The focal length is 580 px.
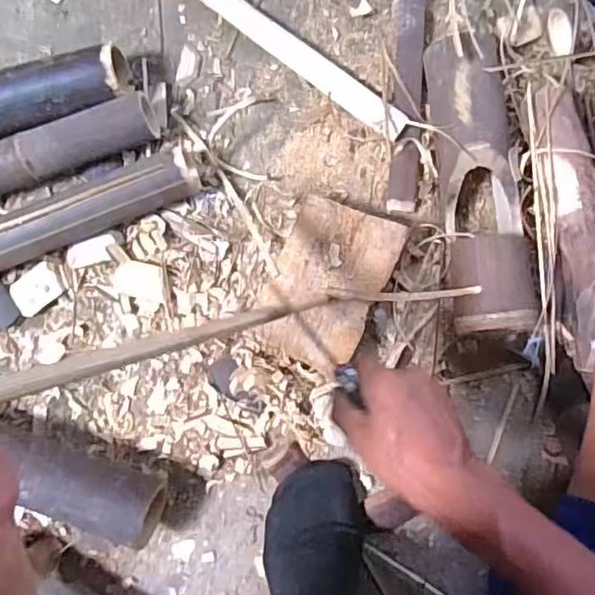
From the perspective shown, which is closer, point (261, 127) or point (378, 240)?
point (378, 240)

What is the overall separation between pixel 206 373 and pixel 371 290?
0.203m

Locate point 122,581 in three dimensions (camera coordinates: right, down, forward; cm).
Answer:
(-17.8, 28.8, 64.1)

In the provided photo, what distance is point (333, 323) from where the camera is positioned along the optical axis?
585 mm

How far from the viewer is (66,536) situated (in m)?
0.659

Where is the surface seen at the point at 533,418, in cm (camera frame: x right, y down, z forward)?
(24.0, 12.1, 58.8)

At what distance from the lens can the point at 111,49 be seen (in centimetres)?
60.2

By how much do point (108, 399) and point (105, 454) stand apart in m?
0.057

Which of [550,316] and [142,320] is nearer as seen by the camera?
[550,316]

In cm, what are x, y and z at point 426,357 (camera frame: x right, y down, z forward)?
(13.7, 6.1, 61.1)

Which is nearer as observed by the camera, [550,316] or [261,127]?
[550,316]

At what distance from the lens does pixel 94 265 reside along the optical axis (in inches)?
25.91

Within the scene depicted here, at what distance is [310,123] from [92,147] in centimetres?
23.6

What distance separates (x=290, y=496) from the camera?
0.597 metres

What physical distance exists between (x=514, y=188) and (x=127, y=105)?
0.413 m

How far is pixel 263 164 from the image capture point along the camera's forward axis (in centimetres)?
64.4

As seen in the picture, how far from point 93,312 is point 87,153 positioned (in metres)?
0.174

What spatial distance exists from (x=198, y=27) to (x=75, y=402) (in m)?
0.446

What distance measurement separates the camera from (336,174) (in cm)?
63.1

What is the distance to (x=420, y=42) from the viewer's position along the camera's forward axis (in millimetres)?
612

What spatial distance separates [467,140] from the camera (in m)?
0.557
